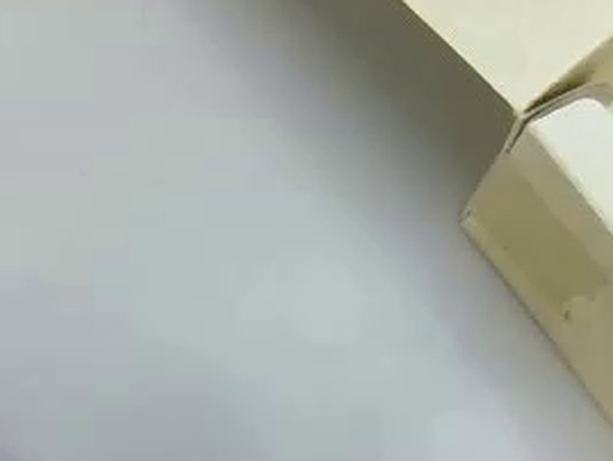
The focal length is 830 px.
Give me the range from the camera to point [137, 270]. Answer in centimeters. It's roughly 25 cm from the lens.
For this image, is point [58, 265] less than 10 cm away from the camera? No
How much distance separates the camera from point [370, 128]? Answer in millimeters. 261 mm from the camera.
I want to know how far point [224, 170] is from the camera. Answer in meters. Somewhere near 0.26 m.
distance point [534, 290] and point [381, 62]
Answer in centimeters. I'd say 9 cm.
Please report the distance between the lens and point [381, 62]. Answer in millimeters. Roughly 267 mm from the viewpoint.
